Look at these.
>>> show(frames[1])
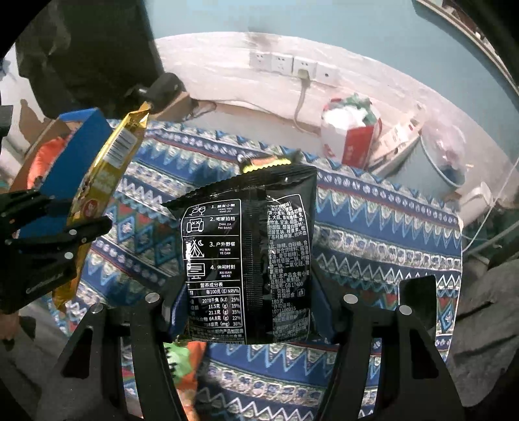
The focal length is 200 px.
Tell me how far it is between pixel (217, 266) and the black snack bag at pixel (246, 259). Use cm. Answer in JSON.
{"answer_cm": 1.5}
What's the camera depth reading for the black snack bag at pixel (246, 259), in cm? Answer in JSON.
{"answer_cm": 9.3}
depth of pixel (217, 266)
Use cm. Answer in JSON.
{"answer_cm": 9.2}
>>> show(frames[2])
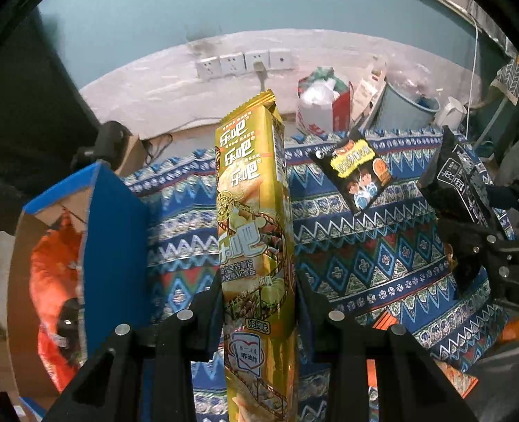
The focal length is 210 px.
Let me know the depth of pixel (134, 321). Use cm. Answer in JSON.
{"answer_cm": 16.7}
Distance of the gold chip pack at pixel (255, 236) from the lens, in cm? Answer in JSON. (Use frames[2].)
{"answer_cm": 9.4}
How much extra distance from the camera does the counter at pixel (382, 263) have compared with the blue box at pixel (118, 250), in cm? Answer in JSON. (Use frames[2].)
{"answer_cm": 4.7}
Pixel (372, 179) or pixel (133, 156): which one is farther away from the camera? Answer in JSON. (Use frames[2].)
{"answer": "pixel (133, 156)"}
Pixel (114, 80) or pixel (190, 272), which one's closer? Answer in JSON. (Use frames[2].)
{"answer": "pixel (190, 272)"}
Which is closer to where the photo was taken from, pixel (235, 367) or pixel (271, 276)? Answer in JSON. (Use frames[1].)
{"answer": "pixel (271, 276)"}
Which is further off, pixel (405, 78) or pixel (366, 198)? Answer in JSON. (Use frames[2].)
{"answer": "pixel (405, 78)"}
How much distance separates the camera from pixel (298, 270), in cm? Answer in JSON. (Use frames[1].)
{"answer_cm": 9.5}
